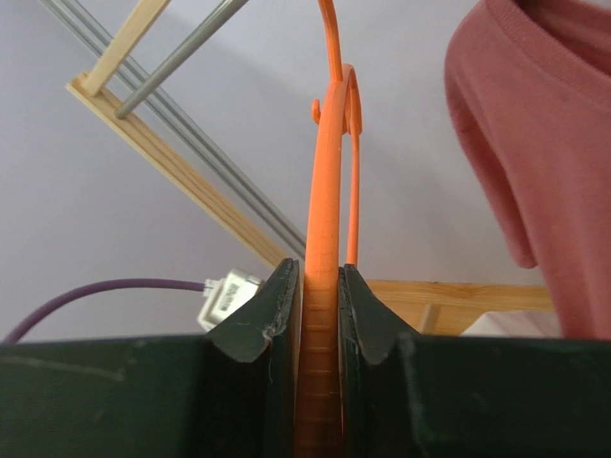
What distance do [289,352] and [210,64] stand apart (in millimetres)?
582

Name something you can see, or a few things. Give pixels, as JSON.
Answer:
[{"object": "orange hanger", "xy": [326, 191]}]

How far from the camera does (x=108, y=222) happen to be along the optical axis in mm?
678

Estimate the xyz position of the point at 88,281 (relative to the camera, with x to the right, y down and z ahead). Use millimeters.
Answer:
(-341, 83, 658)

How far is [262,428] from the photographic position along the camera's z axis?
60 millimetres

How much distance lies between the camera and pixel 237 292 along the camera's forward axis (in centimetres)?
29.7

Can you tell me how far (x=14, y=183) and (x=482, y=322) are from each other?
25.25 inches

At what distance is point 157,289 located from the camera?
0.725 meters

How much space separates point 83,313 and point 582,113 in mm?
691

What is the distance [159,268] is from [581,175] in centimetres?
64.7

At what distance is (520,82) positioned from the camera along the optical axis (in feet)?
0.810

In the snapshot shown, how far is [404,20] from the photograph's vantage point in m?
0.407

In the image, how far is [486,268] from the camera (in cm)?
65.1

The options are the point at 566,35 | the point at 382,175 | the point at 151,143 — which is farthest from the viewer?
the point at 382,175

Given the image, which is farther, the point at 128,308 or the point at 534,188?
the point at 128,308

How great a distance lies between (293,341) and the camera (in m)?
0.094

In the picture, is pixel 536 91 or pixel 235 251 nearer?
pixel 536 91

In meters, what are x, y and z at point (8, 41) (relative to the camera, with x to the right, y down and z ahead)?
(-0.425, -0.270, 0.600)
